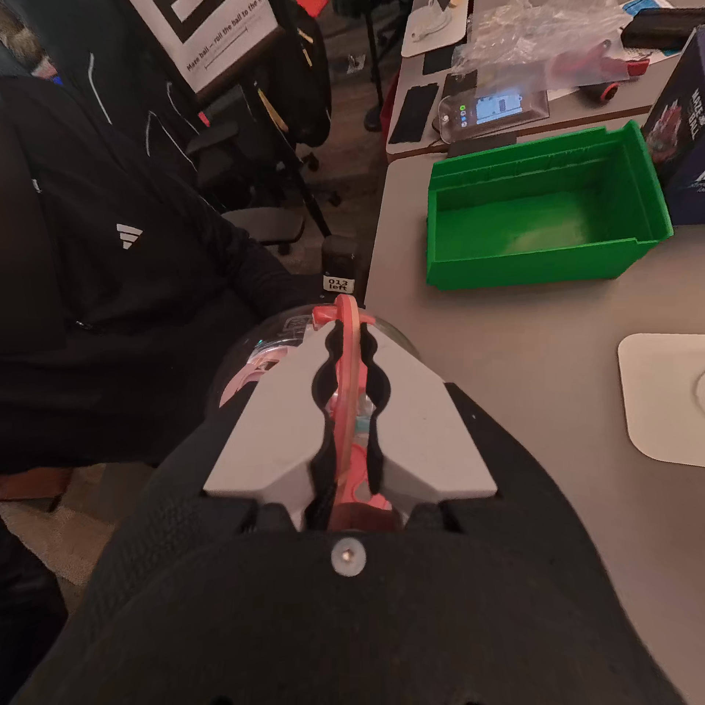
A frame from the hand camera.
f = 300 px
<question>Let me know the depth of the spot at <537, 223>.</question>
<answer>52.3 cm</answer>
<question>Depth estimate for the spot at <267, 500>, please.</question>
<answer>6.3 cm</answer>
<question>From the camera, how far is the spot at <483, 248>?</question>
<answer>53.9 cm</answer>
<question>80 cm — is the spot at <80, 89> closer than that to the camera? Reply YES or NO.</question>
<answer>NO</answer>
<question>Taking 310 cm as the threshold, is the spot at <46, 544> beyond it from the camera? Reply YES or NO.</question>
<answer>NO</answer>
